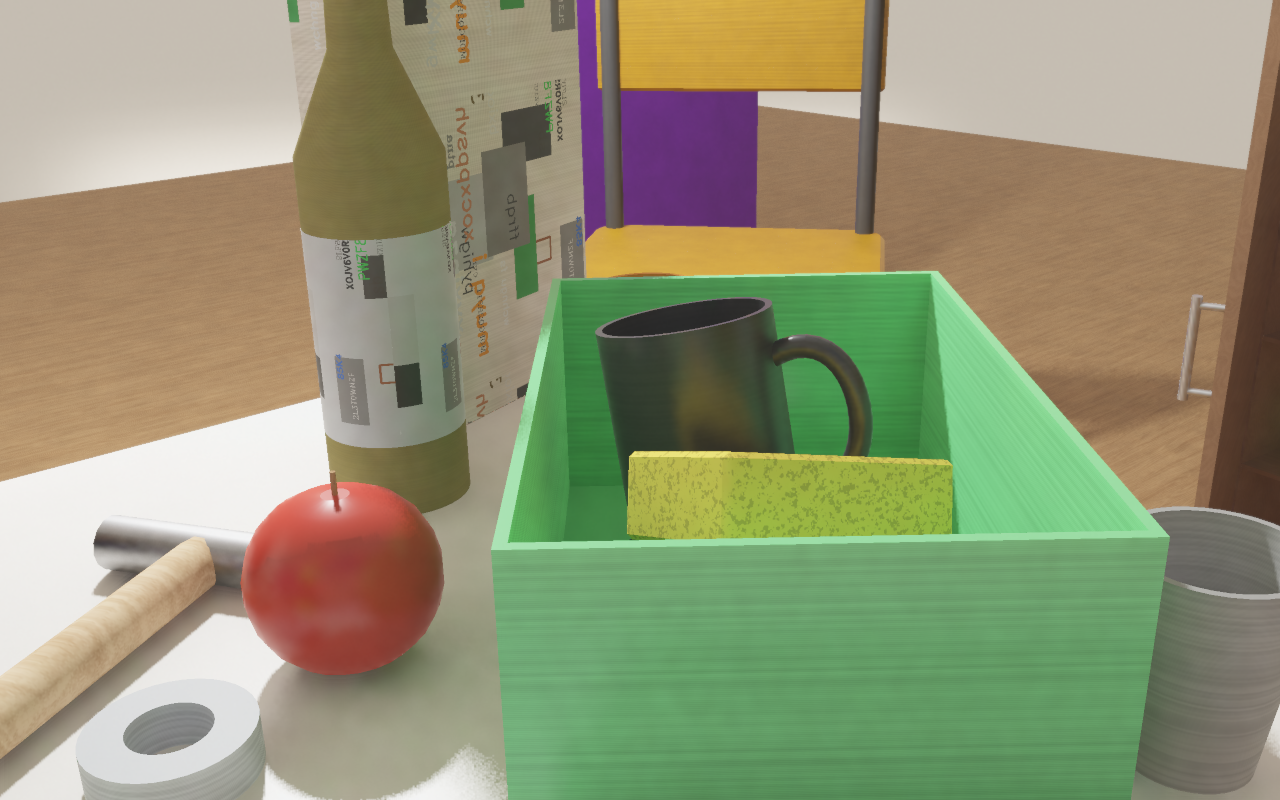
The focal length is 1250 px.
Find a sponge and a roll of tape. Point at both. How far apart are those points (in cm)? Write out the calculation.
Sponge: at (785, 496), depth ~ 42.4 cm
Roll of tape: at (169, 727), depth ~ 47.5 cm
Gap across the image ~ 24.7 cm
Depth gap = 47.5 - 42.4 = 5.1 cm
Straight-line distance = sqrt(gap across the image**2 + depth gap**2) = sqrt(24.7**2 + 5.1**2) = 25.2 cm
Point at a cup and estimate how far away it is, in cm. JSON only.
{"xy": [1213, 652], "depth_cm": 41.3}
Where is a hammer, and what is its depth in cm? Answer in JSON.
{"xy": [120, 615], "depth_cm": 52.6}
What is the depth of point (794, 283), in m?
0.64
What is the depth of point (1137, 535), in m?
0.37
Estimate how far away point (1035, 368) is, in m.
2.64
